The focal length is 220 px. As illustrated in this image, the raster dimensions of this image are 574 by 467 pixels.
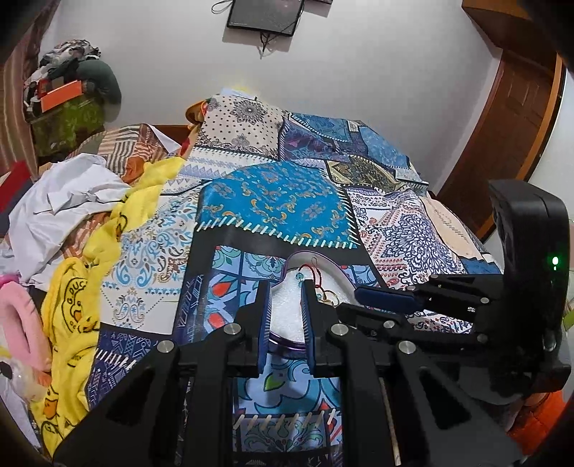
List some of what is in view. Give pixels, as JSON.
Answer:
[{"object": "yellow duck-print cloth", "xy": [72, 305]}]

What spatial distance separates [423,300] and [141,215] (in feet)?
1.275

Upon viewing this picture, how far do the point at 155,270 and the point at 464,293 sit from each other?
0.974 feet

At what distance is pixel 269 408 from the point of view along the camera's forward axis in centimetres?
12.6

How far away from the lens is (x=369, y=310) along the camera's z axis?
5.45 inches

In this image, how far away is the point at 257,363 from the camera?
6.6 centimetres

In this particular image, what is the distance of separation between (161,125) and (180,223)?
779 mm

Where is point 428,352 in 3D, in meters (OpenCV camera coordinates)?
(0.075, 0.065, 0.087)

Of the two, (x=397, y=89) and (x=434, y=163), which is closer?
(x=397, y=89)

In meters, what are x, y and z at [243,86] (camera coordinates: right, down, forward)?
(-0.287, -0.936, 1.178)

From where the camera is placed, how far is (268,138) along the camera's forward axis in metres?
0.556

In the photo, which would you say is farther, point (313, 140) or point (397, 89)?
point (397, 89)

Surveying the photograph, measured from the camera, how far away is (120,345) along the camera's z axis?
0.510 ft

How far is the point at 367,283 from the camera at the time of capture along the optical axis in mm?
246

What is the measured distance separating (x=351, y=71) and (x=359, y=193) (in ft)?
4.350

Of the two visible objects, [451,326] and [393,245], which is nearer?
[451,326]

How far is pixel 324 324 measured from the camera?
8.5cm

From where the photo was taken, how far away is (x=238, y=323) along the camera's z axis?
86 mm
